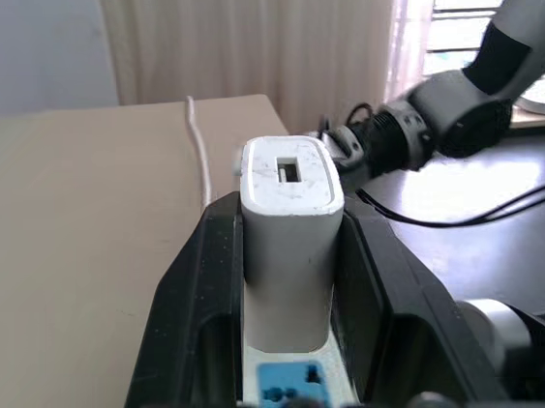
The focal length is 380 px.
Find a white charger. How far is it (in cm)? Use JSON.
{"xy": [290, 188], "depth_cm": 8.5}
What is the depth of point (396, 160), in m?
0.34
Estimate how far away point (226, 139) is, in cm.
55.0
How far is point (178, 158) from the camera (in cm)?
50.4
